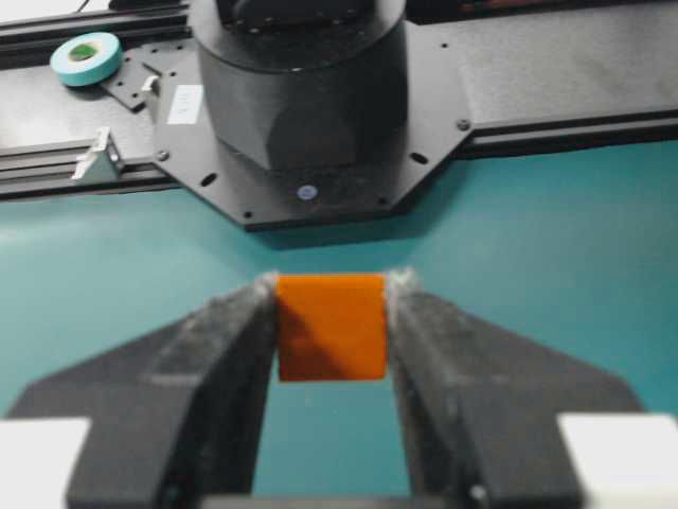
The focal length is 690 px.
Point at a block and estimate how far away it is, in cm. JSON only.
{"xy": [331, 326], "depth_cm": 15.6}
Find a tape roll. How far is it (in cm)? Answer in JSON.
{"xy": [86, 55], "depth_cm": 54.5}
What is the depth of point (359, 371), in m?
0.158
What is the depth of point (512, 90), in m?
0.498
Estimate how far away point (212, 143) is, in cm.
44.8
